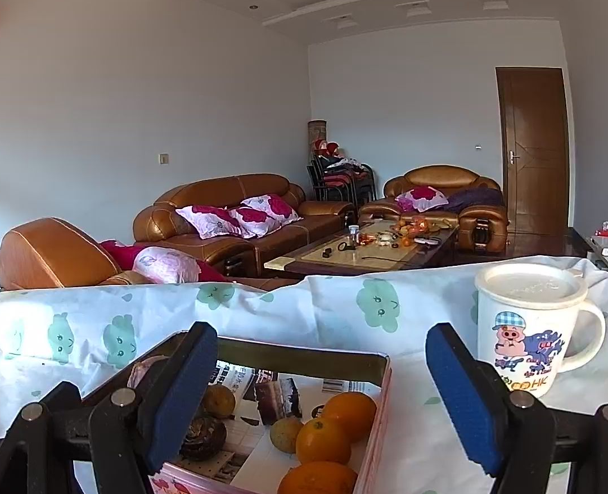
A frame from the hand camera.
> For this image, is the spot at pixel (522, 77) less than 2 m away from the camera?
No
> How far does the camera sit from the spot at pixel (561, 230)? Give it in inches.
~135.9 in
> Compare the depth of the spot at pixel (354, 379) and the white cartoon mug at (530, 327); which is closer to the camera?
The white cartoon mug at (530, 327)
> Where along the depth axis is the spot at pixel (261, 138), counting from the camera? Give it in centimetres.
~387.8 cm
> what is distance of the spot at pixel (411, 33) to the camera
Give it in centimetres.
~377.8 cm
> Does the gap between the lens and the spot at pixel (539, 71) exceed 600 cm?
No
